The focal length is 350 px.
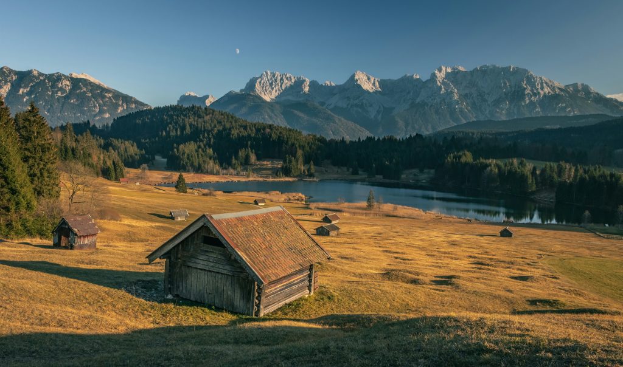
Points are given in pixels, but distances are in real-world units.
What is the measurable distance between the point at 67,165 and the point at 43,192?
28.8ft

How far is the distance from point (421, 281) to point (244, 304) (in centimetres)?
2311

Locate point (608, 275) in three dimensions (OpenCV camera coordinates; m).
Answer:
(40.28, 12.52, 47.69)

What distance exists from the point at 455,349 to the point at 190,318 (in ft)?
55.8

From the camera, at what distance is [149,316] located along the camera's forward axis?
22828mm

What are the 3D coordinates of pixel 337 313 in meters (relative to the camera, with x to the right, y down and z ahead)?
(2.05, 10.04, 27.14)

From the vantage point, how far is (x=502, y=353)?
13125 mm

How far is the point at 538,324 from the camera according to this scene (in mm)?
19578

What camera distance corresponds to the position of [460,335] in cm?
1585

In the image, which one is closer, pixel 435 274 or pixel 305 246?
pixel 305 246

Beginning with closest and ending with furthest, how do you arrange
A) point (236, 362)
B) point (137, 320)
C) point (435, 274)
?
point (236, 362), point (137, 320), point (435, 274)

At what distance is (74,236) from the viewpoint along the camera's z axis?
152 ft

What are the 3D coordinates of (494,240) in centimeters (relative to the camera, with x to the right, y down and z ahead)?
(4130, 1285, 7931)

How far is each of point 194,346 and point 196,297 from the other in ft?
32.7

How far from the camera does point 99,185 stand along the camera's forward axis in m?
68.9

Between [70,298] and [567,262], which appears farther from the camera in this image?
[567,262]

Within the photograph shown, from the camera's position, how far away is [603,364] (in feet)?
38.5

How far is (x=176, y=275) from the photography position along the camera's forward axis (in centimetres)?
2725

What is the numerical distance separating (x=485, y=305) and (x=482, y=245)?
1727 inches

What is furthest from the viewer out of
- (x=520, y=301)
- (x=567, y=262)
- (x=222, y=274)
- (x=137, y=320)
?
(x=567, y=262)

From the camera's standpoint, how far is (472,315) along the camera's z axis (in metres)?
21.3

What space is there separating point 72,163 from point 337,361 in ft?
233

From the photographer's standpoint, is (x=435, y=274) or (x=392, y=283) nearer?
(x=392, y=283)
